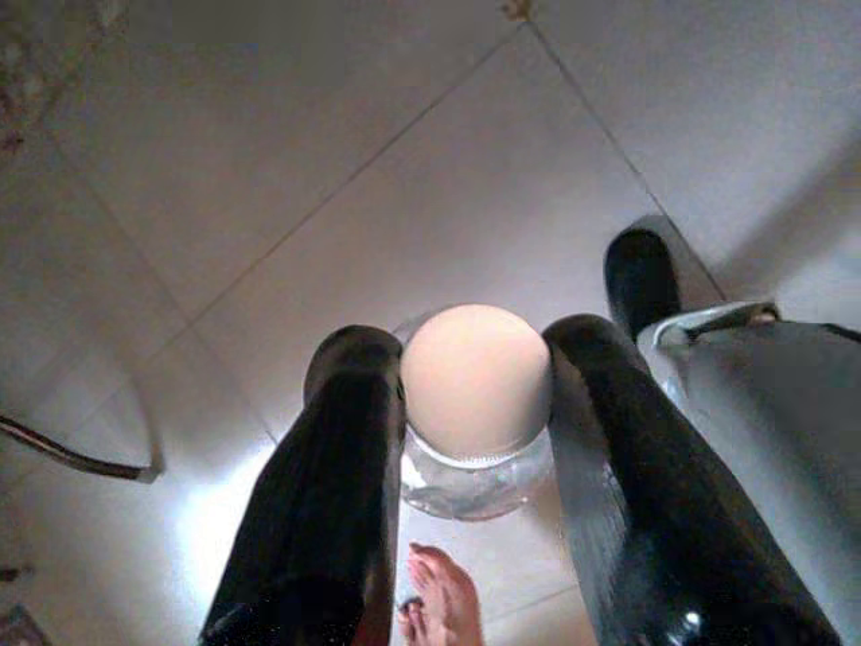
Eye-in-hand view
the pale round lid distance to camera: 3.5 inches
the pale round lid aperture needed: 0.9 inches
